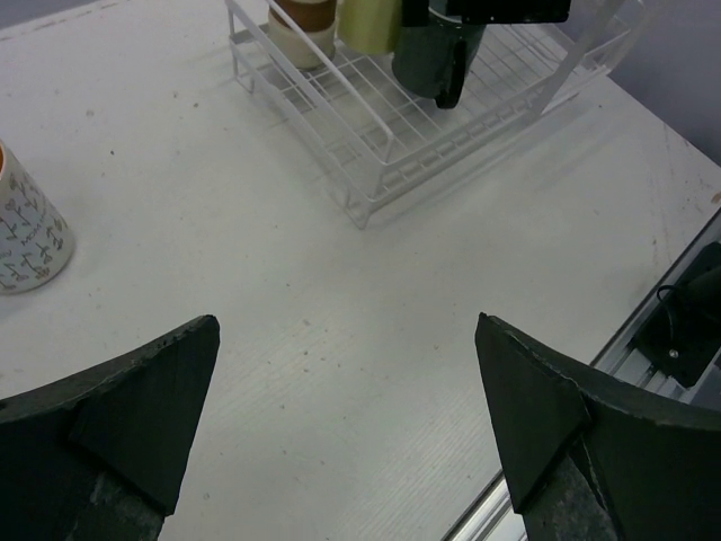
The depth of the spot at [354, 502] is 35.3 cm.
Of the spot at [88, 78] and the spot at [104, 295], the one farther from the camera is the spot at [88, 78].
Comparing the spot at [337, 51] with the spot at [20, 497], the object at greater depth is the spot at [337, 51].
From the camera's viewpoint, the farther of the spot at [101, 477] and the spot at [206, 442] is the spot at [206, 442].
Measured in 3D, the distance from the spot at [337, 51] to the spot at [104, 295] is 40.8 cm.
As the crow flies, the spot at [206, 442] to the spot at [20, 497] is 31.1 cm.
